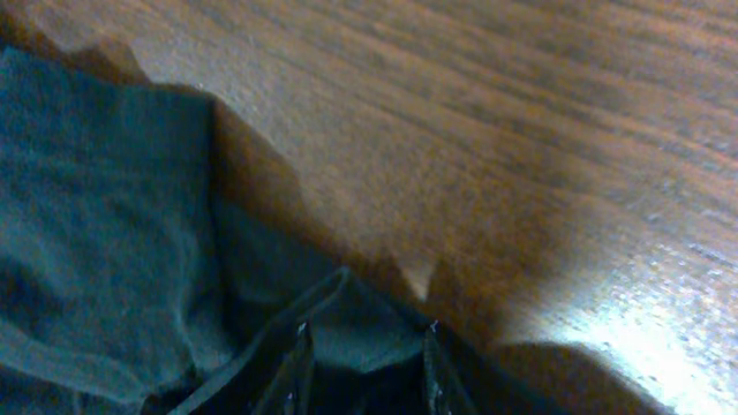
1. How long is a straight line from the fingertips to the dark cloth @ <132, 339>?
approximately 0.068 m
